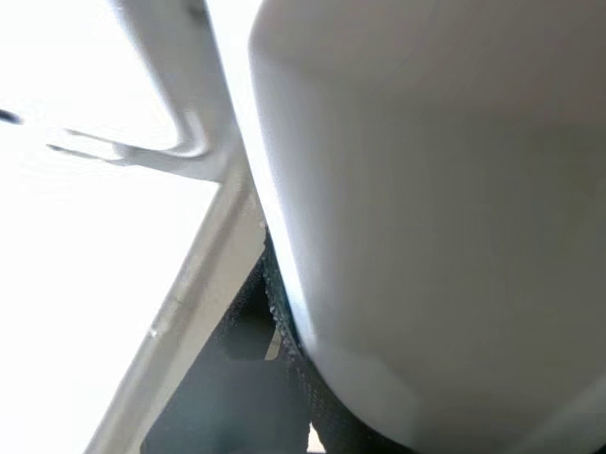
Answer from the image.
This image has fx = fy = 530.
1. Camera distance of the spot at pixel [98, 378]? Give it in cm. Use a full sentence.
In this image, the depth of the spot at pixel [98, 378] is roughly 26.6 cm.
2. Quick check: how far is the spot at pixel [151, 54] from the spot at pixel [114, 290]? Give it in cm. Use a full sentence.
The segment joining the spot at pixel [151, 54] and the spot at pixel [114, 290] has a length of 12.8 cm.
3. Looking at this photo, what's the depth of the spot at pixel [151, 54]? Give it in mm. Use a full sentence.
From the lens, the spot at pixel [151, 54] is about 202 mm away.
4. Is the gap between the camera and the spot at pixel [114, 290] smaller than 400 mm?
Yep.
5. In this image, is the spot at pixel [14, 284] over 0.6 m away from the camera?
Nope.
